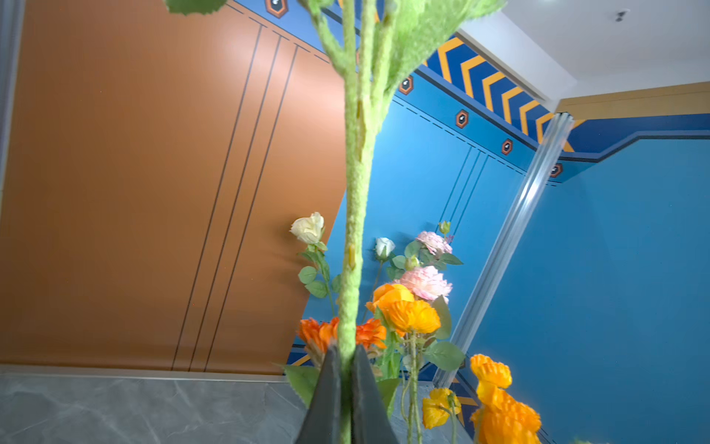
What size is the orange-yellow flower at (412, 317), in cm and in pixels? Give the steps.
Actual size ≈ 6.2 cm
Opposite edges: (385, 317), (438, 317)
Size in the image = 438 − 385 = 53 px
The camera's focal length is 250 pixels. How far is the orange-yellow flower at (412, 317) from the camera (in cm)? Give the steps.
Depth = focal length × actual size / size in the image = 250 × 6.2 / 53 = 29.2 cm
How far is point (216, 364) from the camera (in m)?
0.648
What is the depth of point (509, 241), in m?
0.821
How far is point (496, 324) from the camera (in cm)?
82.3
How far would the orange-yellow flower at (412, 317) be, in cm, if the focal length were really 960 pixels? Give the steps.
Depth = focal length × actual size / size in the image = 960 × 6.2 / 53 = 112.3 cm
